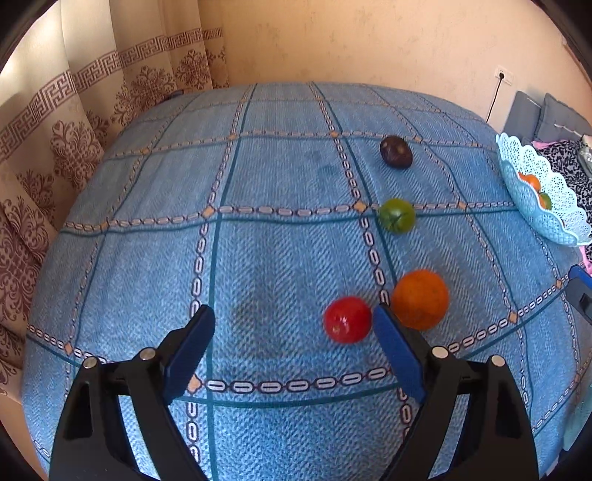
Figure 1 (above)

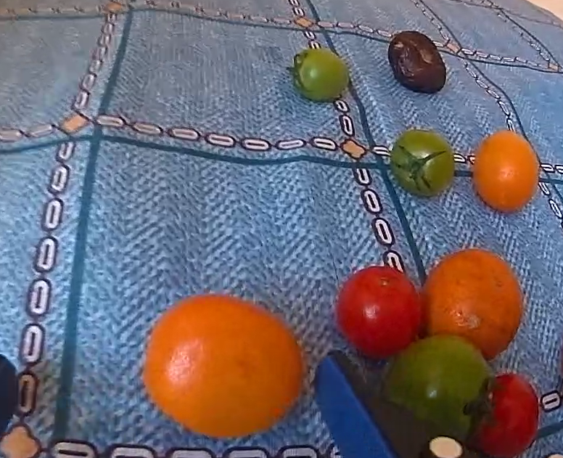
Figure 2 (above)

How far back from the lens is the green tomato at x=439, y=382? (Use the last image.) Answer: 11.2cm
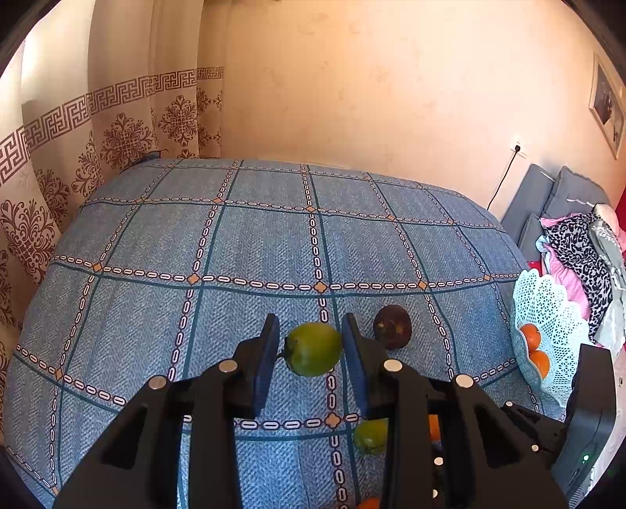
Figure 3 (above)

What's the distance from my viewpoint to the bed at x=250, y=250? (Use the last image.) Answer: 25.5cm
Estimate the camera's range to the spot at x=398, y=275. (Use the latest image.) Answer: 27.2cm
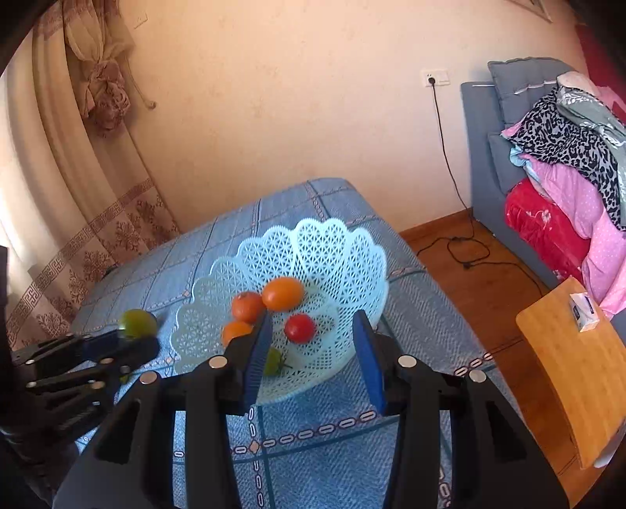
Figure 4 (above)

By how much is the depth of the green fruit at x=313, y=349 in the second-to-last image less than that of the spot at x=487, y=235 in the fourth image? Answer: 107.5cm
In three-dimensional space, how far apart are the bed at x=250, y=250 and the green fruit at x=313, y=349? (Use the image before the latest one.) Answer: 17.0cm
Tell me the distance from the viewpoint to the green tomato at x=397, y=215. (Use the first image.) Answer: 16.0cm
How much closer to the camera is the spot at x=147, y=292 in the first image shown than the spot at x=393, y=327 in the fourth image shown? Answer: 5.9cm
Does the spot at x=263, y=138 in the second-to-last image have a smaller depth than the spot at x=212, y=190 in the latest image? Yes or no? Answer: yes
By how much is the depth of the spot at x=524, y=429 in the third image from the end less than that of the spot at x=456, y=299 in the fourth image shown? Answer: 86.0cm
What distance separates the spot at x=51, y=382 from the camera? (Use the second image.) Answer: 11.0cm
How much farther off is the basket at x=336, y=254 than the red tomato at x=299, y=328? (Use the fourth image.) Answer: 6.0cm
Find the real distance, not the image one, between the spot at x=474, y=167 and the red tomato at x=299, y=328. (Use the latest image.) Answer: 146.0cm
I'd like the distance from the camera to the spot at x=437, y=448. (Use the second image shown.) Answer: 7.5cm
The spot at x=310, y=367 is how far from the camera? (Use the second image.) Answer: 13.8cm
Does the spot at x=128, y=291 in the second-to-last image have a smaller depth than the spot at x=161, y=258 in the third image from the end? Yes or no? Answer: no
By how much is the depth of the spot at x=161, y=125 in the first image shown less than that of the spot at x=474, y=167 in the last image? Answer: 81.5cm
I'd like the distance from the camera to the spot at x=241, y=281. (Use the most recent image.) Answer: 29.0cm
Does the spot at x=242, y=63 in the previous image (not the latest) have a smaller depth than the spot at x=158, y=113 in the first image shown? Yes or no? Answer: no
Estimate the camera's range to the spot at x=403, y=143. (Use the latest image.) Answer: 107.4cm
